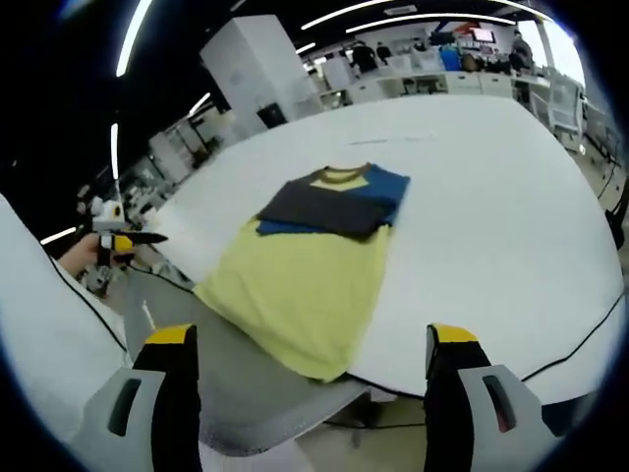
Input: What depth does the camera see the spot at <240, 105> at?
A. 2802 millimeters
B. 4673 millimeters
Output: A. 2802 millimeters
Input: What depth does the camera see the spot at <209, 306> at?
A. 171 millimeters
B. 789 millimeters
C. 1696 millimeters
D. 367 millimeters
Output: D. 367 millimeters
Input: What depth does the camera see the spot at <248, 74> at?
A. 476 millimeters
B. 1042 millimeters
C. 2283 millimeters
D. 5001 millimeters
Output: C. 2283 millimeters
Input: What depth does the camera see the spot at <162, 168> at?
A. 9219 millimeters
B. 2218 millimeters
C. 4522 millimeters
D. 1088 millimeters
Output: C. 4522 millimeters
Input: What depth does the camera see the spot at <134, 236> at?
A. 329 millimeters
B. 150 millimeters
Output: A. 329 millimeters
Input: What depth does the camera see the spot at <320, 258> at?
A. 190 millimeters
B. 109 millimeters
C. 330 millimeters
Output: C. 330 millimeters
